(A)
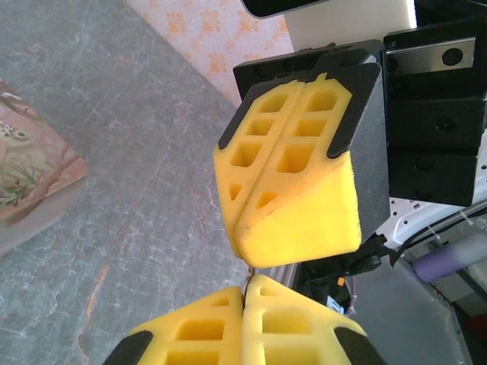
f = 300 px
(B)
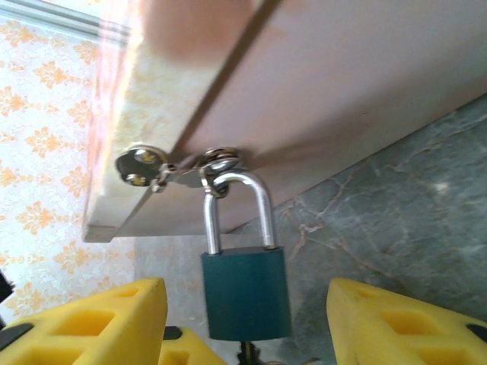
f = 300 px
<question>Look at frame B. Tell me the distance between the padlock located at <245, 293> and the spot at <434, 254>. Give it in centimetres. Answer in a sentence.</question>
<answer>It comes to 5.6 cm.</answer>
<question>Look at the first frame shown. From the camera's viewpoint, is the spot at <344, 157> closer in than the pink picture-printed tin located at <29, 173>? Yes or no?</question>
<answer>yes</answer>
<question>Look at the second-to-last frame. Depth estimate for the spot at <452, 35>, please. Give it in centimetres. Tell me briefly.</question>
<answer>Depth: 10.4 cm.</answer>
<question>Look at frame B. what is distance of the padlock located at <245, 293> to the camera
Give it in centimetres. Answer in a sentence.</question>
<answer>The camera is 8.2 cm from the padlock located at <245, 293>.</answer>
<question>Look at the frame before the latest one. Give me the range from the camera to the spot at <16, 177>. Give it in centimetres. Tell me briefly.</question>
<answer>22.5 cm, roughly.</answer>
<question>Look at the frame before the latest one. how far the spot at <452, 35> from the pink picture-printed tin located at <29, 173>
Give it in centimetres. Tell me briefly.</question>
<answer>Just about 27.6 cm.</answer>
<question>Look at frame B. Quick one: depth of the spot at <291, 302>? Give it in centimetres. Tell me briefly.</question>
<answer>14.0 cm or so.</answer>
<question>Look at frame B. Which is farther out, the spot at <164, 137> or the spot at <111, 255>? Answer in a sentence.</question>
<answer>That would be the spot at <111, 255>.</answer>
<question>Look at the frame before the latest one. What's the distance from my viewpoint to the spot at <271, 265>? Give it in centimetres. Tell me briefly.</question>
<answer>8.9 cm, roughly.</answer>
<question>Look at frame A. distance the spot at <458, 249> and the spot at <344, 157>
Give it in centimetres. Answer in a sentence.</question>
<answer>I get 94.6 cm.</answer>
